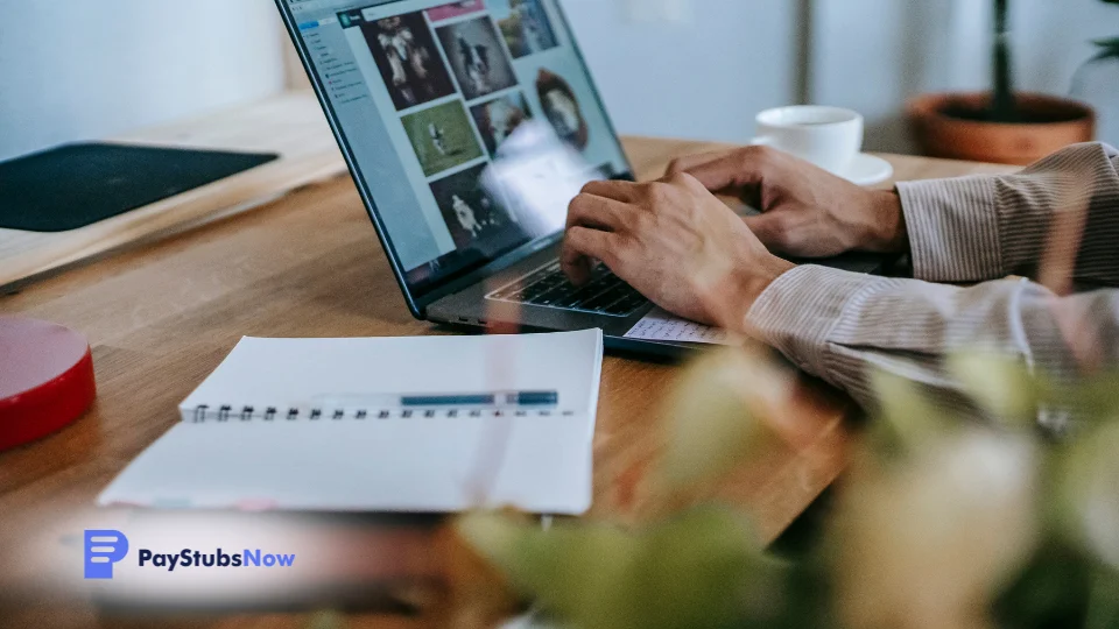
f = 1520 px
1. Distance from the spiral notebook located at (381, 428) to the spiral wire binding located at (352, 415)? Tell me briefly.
It comes to 2.6 cm.
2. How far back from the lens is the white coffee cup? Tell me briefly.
Looks like 125.0 cm.
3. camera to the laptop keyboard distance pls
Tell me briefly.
That's 99.8 cm.
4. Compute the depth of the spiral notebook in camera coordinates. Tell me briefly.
It's 79.7 cm away.
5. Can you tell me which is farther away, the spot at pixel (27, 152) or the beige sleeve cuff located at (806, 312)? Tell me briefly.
The spot at pixel (27, 152) is more distant.
